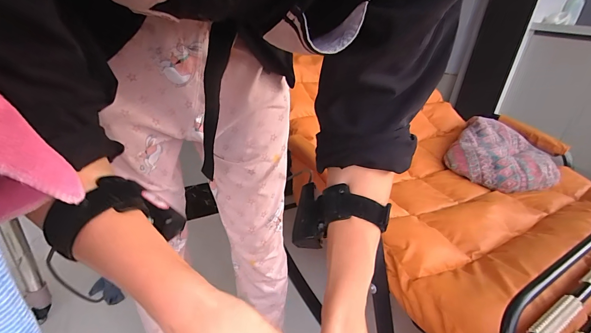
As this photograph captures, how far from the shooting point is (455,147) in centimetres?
102.8

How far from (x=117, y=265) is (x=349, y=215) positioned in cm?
19.0

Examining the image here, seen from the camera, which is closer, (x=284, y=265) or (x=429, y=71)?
(x=429, y=71)

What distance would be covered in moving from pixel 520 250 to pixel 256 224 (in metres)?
0.57

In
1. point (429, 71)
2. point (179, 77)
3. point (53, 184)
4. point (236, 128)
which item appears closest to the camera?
point (53, 184)

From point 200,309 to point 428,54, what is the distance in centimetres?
27.9

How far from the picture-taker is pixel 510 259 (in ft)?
2.12

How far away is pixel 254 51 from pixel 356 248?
1.050 ft

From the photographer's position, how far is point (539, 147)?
3.518 ft

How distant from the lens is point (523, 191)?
878 mm

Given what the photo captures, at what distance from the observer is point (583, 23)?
1.79 m

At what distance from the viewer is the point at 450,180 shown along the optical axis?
3.165 feet

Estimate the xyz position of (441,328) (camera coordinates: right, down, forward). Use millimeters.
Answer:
(259, 287, 543)

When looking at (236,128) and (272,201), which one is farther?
(272,201)

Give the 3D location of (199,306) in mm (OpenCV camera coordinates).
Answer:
(-64, 94, 206)

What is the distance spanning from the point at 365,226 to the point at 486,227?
624 mm

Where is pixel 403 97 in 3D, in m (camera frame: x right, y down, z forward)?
(0.100, -0.064, 0.284)

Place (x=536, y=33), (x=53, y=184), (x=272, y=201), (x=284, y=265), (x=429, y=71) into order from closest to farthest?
(x=53, y=184) → (x=429, y=71) → (x=272, y=201) → (x=284, y=265) → (x=536, y=33)

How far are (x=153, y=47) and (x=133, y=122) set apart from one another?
0.11m

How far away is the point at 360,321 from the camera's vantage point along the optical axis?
0.26 metres

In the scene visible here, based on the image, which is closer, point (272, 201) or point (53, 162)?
point (53, 162)

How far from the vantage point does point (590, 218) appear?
29.85 inches

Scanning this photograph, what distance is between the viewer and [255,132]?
50.5 centimetres
